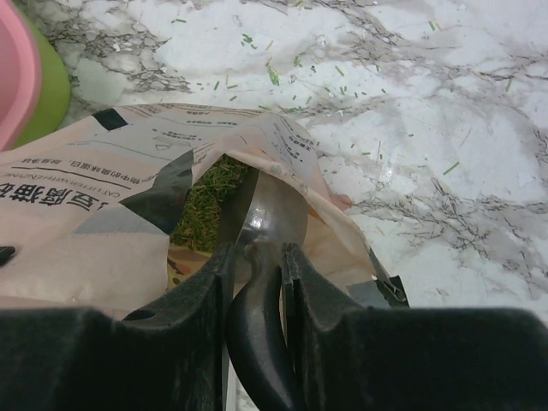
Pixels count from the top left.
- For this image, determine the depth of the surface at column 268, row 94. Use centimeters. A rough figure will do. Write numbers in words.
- thirty-four centimetres
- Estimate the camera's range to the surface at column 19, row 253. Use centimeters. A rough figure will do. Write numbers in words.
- thirteen centimetres
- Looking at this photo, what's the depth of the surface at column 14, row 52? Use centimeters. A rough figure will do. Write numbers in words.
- twenty-six centimetres
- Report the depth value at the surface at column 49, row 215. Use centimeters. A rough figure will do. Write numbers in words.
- fourteen centimetres
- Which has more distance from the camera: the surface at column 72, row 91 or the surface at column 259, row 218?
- the surface at column 72, row 91
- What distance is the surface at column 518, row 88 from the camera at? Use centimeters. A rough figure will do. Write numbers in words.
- thirty-one centimetres
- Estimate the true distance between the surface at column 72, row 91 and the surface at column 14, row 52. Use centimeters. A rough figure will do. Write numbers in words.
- nine centimetres
